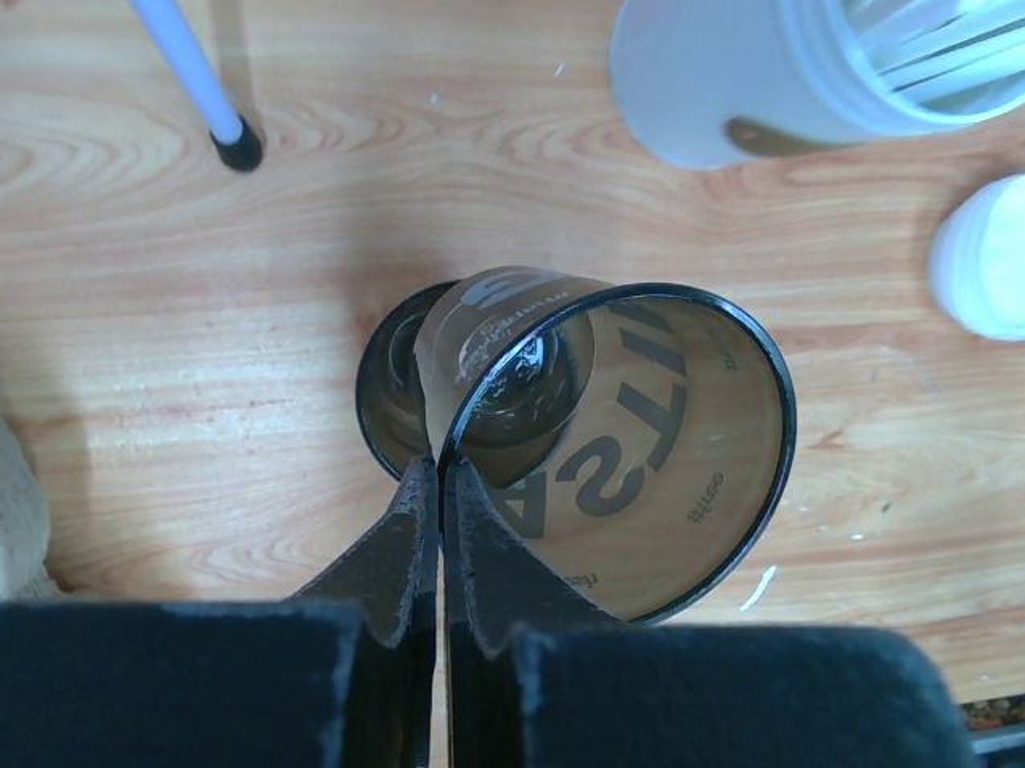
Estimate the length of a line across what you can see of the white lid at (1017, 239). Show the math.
Actual size ~ 9.2 cm
Edge pixels: (1017, 175), (1017, 339)
Size in the image = 339 - 175 = 164 px
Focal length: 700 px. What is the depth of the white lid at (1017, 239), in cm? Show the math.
Depth = focal length * actual size / size in the image = 700 * 9.2 / 164 = 39.3 cm
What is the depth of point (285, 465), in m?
0.361
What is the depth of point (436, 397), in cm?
16.9
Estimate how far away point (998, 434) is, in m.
0.438
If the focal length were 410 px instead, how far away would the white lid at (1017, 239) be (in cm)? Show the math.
Depth = focal length * actual size / size in the image = 410 * 9.2 / 164 = 23.0 cm
